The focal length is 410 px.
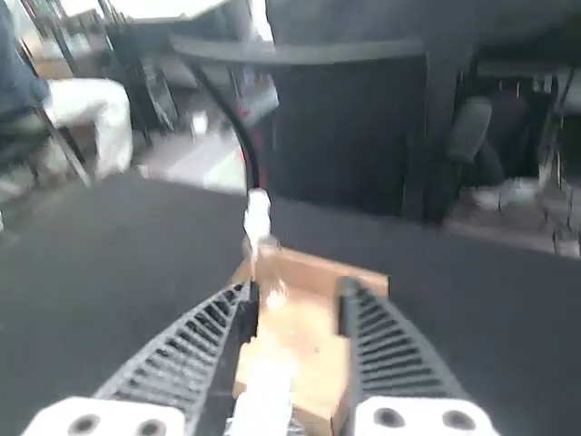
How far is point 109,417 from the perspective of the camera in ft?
0.246

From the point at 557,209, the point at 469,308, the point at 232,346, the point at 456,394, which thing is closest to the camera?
the point at 456,394

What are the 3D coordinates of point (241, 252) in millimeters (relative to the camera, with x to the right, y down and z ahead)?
(-54, 50, 515)

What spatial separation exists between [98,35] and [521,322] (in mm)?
2076

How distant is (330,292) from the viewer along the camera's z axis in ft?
1.458

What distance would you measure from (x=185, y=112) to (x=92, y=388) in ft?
6.857

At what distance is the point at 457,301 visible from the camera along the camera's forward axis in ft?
1.364

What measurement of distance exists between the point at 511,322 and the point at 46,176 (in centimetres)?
218.1

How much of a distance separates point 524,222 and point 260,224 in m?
1.244

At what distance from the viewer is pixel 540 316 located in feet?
1.278

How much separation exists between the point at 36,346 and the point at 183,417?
478 millimetres

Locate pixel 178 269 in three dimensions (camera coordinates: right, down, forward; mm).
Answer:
(-131, 70, 513)

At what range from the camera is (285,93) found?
2.354 feet

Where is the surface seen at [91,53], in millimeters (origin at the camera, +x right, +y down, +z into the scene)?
(-891, -740, 1914)

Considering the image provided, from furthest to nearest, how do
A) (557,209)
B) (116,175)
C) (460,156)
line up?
(557,209) → (460,156) → (116,175)

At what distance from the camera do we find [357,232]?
1.670ft

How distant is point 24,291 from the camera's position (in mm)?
532

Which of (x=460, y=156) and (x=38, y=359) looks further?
(x=460, y=156)

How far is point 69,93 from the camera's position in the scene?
5.437ft

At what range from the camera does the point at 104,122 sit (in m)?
1.761

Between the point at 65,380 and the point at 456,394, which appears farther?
the point at 65,380

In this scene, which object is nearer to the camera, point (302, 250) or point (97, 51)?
point (302, 250)

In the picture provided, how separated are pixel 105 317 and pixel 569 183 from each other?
155.7cm
